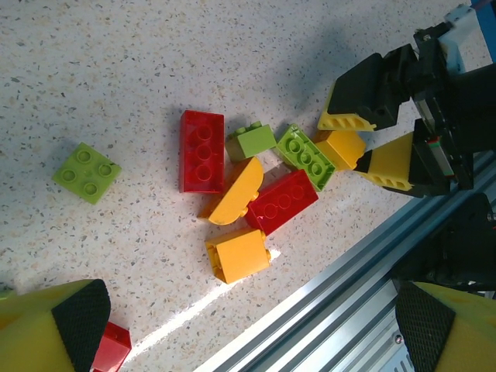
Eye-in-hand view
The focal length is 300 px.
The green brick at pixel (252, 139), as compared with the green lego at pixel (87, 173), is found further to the right in the image.
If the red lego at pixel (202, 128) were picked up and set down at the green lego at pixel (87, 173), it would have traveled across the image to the left.
